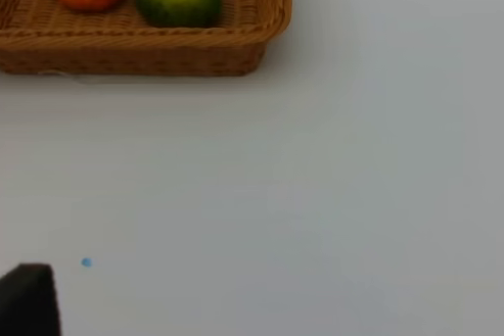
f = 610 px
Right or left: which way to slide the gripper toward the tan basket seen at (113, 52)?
left
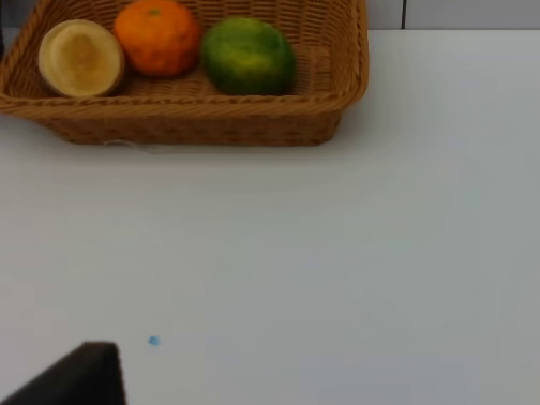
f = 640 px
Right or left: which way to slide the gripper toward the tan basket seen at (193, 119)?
left
